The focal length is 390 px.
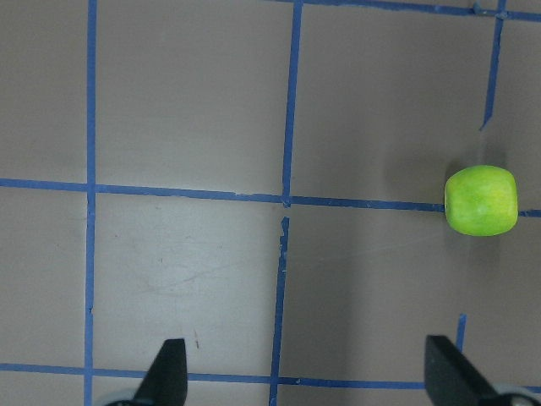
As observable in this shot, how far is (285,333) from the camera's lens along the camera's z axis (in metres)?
0.51

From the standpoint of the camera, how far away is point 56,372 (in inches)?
19.96

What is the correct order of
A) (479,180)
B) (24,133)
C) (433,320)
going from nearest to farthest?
(479,180) → (24,133) → (433,320)

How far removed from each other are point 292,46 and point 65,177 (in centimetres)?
31.7

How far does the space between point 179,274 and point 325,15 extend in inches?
14.28

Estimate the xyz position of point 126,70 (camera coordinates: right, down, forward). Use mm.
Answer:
(-174, -159, 466)

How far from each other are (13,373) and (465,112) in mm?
663

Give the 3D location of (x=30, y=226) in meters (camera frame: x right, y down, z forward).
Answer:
(-0.299, 0.027, 0.484)

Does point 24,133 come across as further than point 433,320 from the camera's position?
No

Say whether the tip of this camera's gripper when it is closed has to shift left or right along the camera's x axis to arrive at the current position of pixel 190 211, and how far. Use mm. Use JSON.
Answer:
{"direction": "left", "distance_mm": 115}

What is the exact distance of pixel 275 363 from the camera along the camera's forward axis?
513 millimetres

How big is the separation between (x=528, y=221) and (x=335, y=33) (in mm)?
342

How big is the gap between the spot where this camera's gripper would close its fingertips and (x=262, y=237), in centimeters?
33.5

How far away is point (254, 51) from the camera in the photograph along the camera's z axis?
46.7cm

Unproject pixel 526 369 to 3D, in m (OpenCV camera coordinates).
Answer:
(0.341, 0.221, 0.524)

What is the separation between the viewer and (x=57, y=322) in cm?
49.9

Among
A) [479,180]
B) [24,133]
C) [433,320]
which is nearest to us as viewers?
[479,180]

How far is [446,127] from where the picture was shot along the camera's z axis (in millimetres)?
485

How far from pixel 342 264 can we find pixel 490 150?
233mm

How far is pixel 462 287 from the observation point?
0.51 meters

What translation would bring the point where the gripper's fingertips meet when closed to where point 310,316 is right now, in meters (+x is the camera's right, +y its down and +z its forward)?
(0.037, 0.088, 0.347)

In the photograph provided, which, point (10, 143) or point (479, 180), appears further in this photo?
point (10, 143)

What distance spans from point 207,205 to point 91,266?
0.17 meters

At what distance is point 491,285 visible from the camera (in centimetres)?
51.0

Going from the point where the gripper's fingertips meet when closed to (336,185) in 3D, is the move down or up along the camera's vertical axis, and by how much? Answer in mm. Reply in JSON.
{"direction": "up", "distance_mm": 81}

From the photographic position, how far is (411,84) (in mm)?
477

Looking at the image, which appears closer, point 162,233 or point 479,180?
point 479,180
